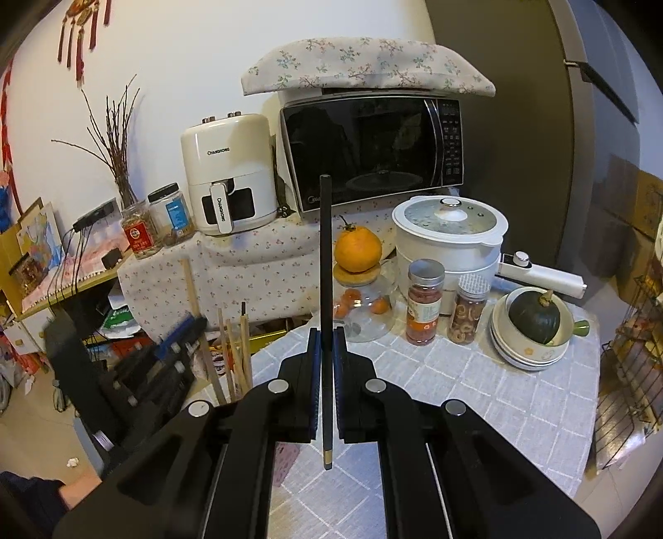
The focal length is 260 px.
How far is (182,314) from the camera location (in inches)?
25.87

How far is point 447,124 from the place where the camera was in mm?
499

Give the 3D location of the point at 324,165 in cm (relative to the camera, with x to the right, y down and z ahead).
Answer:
(-0.5, -23.4, 51.5)

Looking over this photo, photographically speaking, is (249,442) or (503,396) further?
(503,396)

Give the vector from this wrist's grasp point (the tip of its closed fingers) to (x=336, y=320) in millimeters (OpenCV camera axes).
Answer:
(17, 56, 383)

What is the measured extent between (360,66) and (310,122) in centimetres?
16.5

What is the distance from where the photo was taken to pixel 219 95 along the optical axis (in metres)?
0.63

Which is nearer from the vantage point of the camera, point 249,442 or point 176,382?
point 249,442

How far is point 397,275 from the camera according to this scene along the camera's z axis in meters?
0.52

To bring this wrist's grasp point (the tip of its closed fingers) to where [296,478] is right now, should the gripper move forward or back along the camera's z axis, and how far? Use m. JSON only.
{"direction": "forward", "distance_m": 0.133}

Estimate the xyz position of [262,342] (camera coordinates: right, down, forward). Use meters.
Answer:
(-0.182, 0.192, 0.690)

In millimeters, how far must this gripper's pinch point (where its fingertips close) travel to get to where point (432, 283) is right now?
271

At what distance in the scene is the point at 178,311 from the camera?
0.65 meters

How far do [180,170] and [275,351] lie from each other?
69.6 cm

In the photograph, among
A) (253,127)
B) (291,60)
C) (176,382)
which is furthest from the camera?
(253,127)

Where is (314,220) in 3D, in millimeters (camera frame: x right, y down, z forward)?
(-32, -132, 621)

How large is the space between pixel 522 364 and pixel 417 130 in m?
0.53

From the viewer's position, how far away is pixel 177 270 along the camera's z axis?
0.60 m

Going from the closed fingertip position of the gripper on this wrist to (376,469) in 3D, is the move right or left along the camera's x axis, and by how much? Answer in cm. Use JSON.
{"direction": "right", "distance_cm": 6.3}

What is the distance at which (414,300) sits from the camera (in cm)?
38.1

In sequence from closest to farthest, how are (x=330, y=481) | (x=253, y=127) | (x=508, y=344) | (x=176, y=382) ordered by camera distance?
(x=176, y=382) < (x=330, y=481) < (x=508, y=344) < (x=253, y=127)

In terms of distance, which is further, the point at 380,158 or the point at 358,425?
the point at 380,158

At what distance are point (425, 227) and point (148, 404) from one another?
0.45 m

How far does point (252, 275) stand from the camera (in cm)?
66.1

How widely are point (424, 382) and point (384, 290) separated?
7.35 inches

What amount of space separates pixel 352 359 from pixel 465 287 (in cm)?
33.4

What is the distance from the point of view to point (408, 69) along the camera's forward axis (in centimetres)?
41.0
